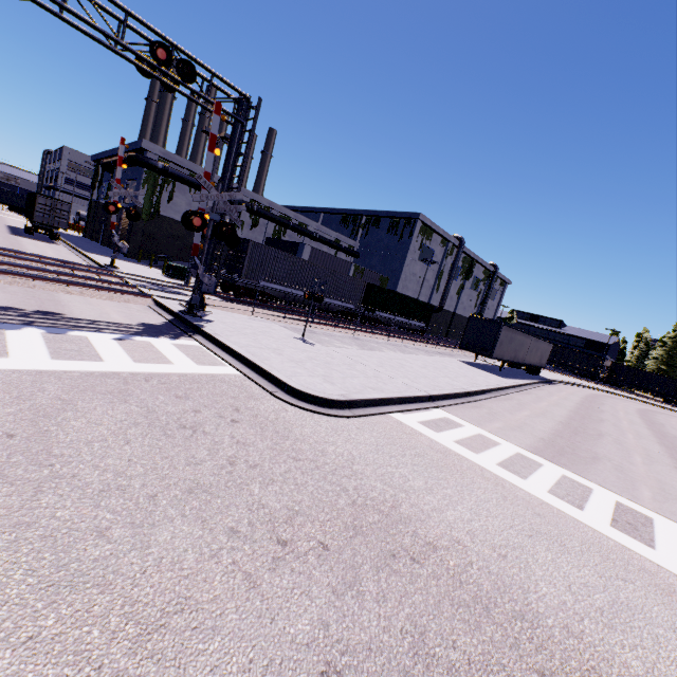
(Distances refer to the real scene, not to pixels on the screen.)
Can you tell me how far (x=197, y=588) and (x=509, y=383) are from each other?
21.5 meters

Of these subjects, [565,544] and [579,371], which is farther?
[579,371]

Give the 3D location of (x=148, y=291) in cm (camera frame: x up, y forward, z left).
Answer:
(219, 1573, 883)

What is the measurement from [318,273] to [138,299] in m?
14.9

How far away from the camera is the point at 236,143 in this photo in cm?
1375

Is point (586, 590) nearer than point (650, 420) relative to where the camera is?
Yes

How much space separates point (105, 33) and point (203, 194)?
4866mm

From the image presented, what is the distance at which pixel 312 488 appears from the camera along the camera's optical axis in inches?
185

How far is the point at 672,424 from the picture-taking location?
27797mm

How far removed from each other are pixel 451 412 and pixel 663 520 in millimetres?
5230

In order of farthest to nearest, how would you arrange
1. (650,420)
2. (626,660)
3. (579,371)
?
(579,371)
(650,420)
(626,660)

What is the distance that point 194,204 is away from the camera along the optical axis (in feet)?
117

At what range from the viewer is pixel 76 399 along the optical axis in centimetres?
521

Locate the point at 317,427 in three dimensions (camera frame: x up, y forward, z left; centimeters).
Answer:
(-178, 676, 41)

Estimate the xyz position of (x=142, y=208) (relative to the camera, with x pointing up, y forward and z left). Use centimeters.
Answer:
(1223, 3194, 1851)

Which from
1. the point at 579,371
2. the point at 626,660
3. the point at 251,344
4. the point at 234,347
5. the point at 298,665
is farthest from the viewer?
the point at 579,371

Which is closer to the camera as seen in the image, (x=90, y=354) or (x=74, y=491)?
(x=74, y=491)

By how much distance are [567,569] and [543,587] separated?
2.61 feet

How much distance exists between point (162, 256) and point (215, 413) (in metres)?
31.0

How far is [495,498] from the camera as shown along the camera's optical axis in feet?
19.5

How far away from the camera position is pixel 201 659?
2.34 metres

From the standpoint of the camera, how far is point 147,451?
445 cm

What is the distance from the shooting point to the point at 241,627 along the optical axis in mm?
2625
